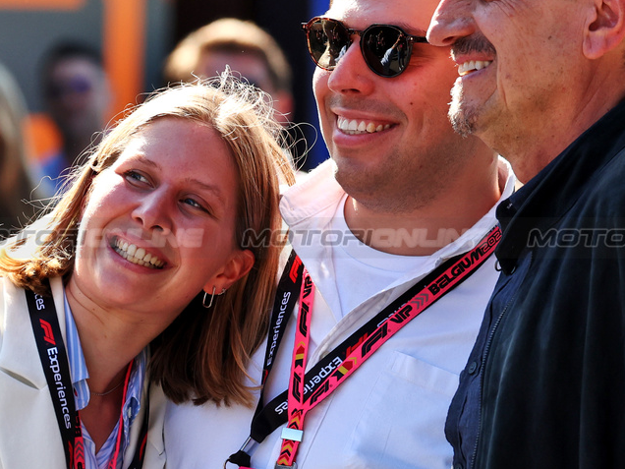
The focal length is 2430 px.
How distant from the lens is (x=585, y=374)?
3.28 m

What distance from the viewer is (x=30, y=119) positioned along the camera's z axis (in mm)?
13483

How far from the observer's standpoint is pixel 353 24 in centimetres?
555

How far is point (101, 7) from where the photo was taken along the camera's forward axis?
13.5m

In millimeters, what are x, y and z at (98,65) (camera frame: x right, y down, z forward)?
(-1172, -928, 13280)

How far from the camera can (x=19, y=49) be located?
43.6 ft

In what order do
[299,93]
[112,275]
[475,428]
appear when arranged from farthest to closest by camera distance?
1. [299,93]
2. [112,275]
3. [475,428]

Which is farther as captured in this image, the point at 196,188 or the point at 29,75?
the point at 29,75

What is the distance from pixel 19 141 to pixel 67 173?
16.4 ft

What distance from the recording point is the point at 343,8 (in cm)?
564

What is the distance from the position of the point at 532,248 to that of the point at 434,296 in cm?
133

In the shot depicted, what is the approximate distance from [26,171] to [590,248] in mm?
8573

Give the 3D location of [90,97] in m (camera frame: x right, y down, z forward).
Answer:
(-1.19, -0.73, 13.00)

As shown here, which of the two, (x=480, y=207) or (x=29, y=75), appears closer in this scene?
(x=480, y=207)

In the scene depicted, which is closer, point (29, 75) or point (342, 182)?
point (342, 182)

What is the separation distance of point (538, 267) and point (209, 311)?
2.02 m

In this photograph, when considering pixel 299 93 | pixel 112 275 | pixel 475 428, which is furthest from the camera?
pixel 299 93

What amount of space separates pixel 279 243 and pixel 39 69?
780 centimetres

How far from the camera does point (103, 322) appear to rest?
5.15 meters

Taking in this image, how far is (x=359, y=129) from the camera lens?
550 centimetres

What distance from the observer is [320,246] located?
555 cm

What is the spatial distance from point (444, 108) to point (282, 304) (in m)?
0.57

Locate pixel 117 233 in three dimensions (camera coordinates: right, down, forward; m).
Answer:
(-0.41, 0.00, 5.11)
